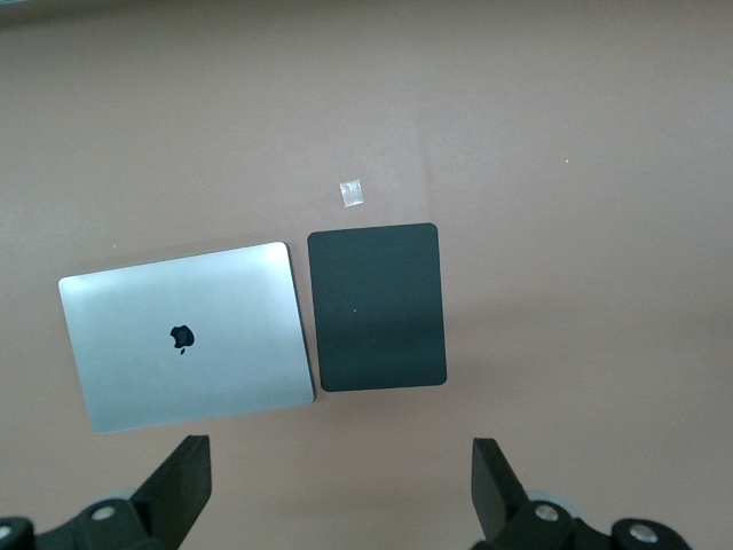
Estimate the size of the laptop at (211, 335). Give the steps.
Physical span ≈ 30.4 cm
Edge pixels: (74, 359), (299, 321)
Apparent span = √((299 − 74)² + (359 − 321)²) = 228 px
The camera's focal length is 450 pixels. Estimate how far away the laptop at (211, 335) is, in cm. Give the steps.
Distance = focal length × physical span ÷ apparent span = 450 × 30.4 ÷ 228 = 60.0 cm
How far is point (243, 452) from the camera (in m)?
0.591
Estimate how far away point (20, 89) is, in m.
0.554
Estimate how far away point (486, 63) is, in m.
0.528
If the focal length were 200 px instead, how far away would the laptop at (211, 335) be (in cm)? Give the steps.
Distance = focal length × physical span ÷ apparent span = 200 × 30.4 ÷ 228 = 26.7 cm
